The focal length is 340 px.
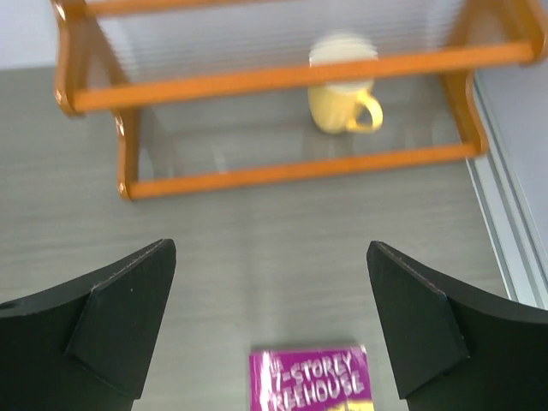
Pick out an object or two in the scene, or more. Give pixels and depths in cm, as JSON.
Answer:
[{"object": "yellow mug", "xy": [342, 98], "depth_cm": 39.2}]

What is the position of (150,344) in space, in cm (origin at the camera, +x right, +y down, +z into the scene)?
(-4.6, 5.1, 12.1)

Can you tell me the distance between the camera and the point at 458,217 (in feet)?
1.453

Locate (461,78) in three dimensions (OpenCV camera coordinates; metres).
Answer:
(0.269, -0.184, 0.481)

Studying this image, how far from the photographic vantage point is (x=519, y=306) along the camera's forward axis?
7.7 centimetres

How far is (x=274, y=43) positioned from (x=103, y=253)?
39.2 centimetres

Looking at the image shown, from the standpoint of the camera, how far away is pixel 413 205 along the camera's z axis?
0.450 metres

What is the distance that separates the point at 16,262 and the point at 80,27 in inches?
12.00

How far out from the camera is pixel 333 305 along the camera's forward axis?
0.407 meters

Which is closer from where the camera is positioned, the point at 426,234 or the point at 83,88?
the point at 83,88

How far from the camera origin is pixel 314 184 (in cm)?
46.3

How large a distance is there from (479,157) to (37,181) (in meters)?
0.623

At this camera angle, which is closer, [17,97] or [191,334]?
[191,334]

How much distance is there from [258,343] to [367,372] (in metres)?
0.126

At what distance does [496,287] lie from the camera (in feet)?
1.347

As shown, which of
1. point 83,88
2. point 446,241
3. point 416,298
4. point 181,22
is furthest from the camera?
point 181,22

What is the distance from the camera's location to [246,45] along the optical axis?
514mm

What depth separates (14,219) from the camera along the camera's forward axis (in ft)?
1.489
